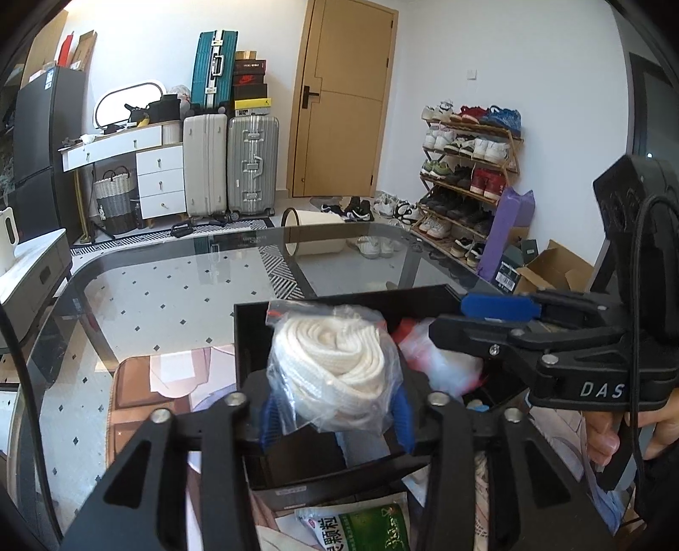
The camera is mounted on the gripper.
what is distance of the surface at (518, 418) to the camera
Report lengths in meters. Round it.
0.06 m
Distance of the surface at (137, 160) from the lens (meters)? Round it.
1.19 m
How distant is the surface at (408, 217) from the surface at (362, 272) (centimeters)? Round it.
171 cm
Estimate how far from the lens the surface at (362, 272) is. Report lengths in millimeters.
393 mm
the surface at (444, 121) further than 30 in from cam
yes
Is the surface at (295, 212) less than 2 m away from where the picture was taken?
yes
